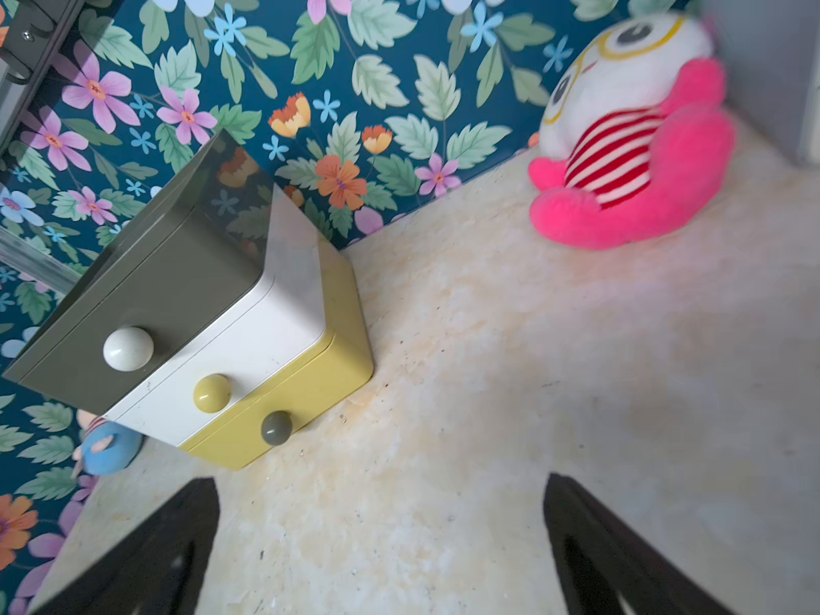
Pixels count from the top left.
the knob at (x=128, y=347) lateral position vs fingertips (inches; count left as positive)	6.6
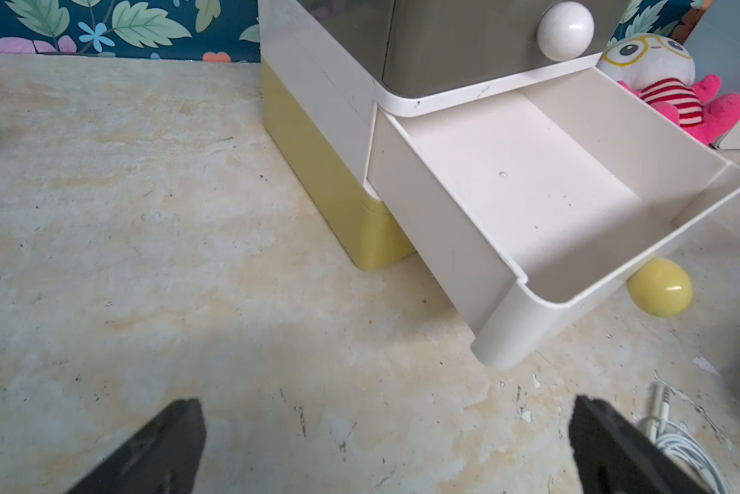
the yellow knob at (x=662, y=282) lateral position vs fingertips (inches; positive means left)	-5.2
